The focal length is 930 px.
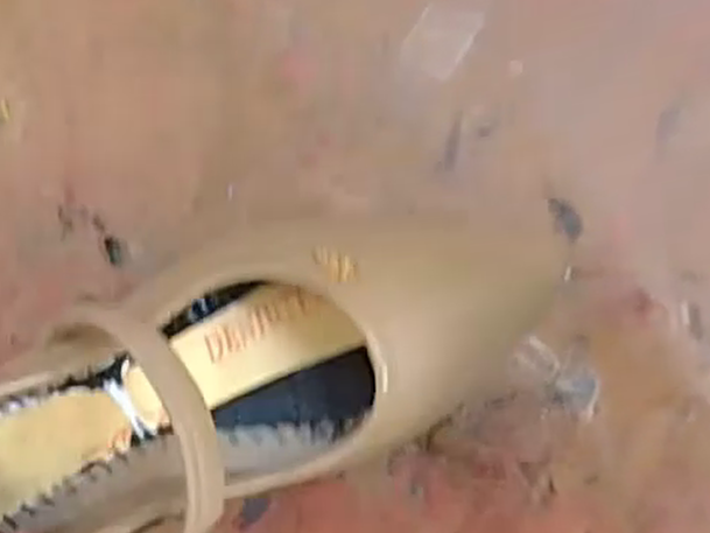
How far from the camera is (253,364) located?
0.30 meters

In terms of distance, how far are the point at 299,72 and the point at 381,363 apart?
13.6 cm

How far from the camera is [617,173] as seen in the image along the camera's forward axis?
365 mm

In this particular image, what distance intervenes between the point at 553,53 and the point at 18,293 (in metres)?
0.22

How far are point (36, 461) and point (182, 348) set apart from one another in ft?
0.20

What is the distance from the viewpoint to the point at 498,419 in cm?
36.5

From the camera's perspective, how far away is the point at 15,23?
343 mm

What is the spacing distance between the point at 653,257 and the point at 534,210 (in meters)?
0.04

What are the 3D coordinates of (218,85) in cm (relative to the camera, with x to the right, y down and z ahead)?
(-5.3, -7.0, 35.2)

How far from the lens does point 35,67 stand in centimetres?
34.5

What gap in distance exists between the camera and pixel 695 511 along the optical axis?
0.37 m

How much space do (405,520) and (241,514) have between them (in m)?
0.06

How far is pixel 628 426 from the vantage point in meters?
0.37

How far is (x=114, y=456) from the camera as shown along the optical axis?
0.960 ft

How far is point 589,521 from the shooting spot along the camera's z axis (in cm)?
37.0

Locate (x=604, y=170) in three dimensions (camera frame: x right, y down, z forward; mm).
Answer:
(89, -36, 365)

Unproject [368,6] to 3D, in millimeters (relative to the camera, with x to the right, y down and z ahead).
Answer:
(4, -99, 356)

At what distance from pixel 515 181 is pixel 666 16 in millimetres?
80
